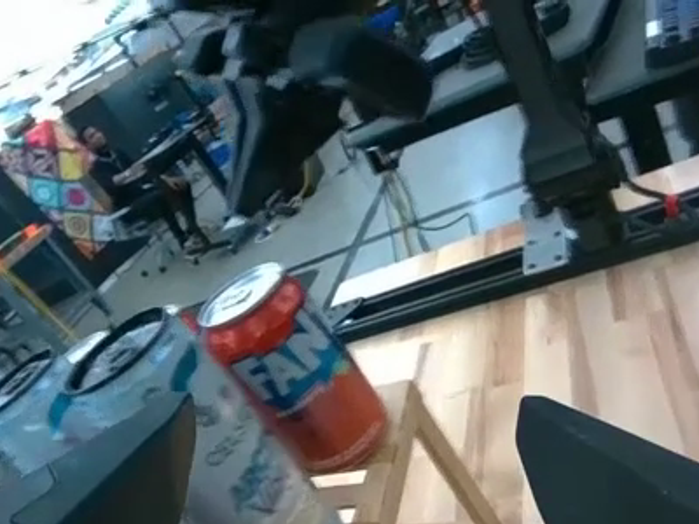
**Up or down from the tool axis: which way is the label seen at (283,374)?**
down

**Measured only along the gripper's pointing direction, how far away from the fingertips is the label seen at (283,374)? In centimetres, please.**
17.3cm

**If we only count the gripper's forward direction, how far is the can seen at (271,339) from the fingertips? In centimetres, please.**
17.2cm

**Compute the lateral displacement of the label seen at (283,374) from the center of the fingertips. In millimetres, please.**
left by 22mm

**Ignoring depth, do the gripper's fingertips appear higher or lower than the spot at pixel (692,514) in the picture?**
higher

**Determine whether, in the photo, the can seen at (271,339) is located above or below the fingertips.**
above

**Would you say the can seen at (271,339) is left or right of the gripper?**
left

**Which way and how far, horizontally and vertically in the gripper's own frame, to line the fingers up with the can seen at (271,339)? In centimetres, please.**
left by 2.8cm; down by 5.3cm

